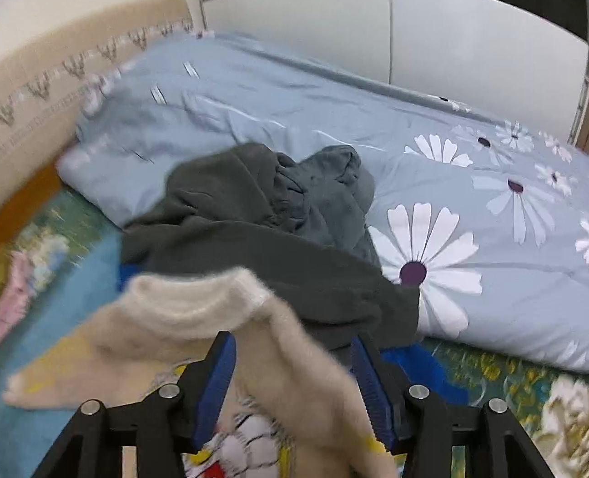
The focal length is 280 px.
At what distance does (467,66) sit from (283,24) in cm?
86.0

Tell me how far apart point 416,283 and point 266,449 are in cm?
28.5

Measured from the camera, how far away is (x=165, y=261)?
30.3 centimetres

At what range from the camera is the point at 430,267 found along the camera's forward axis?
0.37 m

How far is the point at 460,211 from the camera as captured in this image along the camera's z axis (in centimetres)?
44.0

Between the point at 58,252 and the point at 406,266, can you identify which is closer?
the point at 406,266

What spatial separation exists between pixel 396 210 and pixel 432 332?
8.44 inches

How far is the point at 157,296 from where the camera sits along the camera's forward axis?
239mm

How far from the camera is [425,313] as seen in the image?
0.33m

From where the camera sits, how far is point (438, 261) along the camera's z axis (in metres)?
0.38

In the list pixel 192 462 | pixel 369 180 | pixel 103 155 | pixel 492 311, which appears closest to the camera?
pixel 192 462

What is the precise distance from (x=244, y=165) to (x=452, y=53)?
1.17 m

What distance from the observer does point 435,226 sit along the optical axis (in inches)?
16.74

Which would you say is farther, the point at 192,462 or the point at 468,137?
the point at 468,137

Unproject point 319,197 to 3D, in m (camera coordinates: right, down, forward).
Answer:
(0.033, -0.055, 0.368)

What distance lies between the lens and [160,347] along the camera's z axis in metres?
0.26

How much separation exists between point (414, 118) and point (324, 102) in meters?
0.28

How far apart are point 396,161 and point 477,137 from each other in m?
0.37

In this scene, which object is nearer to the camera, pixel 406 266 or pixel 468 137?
pixel 406 266

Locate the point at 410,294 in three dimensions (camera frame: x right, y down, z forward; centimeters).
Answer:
(14.6, 6.8, 32.5)

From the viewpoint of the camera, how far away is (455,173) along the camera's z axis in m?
0.52

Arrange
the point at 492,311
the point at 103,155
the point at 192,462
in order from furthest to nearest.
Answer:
the point at 103,155, the point at 492,311, the point at 192,462

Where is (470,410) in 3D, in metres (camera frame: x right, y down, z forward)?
(0.055, 0.052, 0.061)
